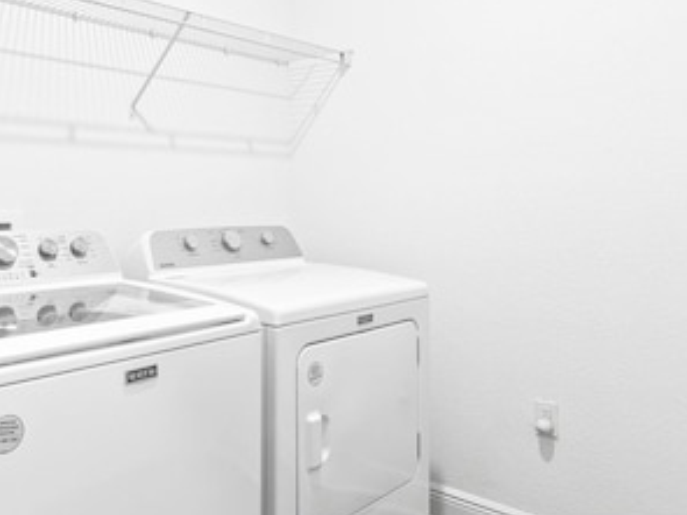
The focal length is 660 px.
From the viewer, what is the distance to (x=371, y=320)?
184 centimetres

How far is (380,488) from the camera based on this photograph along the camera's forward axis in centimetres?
190

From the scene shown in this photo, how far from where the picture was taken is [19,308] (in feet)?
4.70

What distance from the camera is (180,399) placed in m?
1.28

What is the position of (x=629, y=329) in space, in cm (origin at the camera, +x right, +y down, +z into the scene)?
(81, 20, 205)

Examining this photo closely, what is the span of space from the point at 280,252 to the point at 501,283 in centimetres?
74

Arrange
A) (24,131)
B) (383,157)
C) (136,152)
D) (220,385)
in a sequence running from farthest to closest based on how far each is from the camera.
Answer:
(383,157) > (136,152) > (24,131) > (220,385)

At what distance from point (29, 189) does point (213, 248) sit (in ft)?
1.93

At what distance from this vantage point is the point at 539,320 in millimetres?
2196

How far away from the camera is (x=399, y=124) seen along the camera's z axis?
2433 mm

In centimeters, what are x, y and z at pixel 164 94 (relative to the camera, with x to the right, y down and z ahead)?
(-63, -57, 219)

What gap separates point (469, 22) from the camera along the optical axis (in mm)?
2249

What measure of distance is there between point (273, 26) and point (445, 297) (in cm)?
127

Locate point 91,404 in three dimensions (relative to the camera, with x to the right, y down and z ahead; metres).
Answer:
(-0.44, 0.25, 1.11)

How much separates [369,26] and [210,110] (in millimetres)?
683

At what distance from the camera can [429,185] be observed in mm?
2378

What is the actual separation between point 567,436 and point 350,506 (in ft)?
2.53

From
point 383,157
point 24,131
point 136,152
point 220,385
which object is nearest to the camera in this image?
point 220,385

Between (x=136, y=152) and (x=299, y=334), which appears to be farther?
(x=136, y=152)

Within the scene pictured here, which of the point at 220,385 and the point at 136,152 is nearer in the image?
the point at 220,385

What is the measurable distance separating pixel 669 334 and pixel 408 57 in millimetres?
1214

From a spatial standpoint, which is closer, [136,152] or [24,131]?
[24,131]

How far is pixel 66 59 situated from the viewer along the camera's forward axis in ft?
6.12
